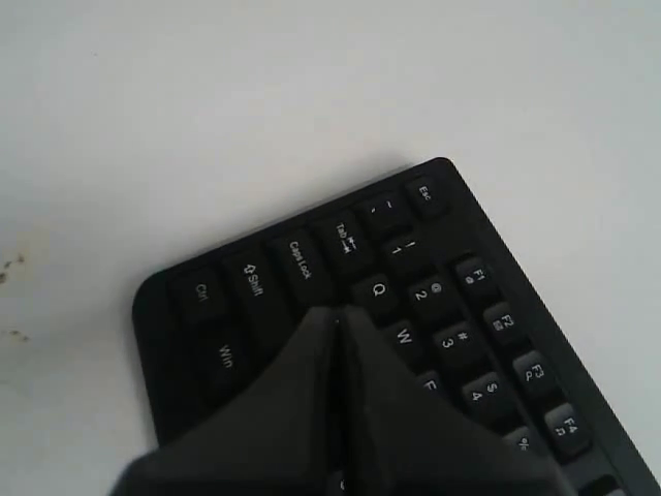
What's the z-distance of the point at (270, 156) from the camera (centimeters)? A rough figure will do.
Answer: Estimated at 23cm.
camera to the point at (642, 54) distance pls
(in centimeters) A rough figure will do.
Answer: That's 27cm.
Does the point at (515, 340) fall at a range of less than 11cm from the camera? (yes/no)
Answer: No
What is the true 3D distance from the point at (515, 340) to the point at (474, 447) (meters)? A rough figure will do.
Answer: 0.13m
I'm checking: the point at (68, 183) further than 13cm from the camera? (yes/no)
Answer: Yes
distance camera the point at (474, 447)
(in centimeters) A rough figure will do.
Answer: Roughly 6cm.
